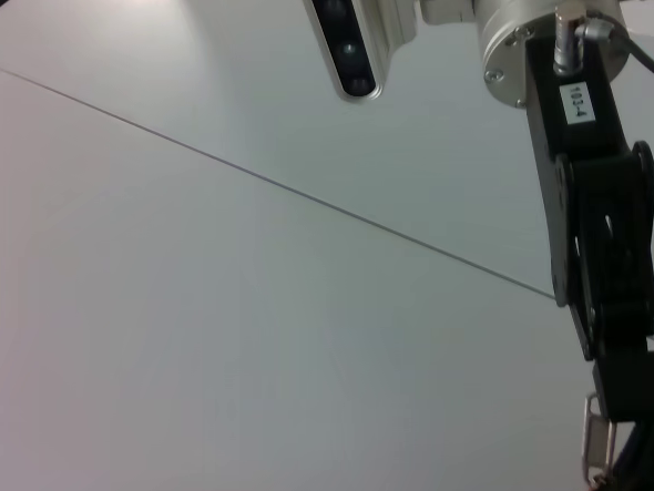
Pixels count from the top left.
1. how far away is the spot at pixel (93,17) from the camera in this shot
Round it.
Maybe 85 centimetres.
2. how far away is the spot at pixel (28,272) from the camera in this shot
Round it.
Maybe 62 centimetres.
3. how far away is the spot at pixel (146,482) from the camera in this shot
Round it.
Maybe 50 centimetres.
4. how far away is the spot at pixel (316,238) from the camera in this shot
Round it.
Maybe 62 centimetres.
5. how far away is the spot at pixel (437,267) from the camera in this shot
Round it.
Maybe 59 centimetres.
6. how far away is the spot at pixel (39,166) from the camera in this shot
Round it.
Maybe 70 centimetres.
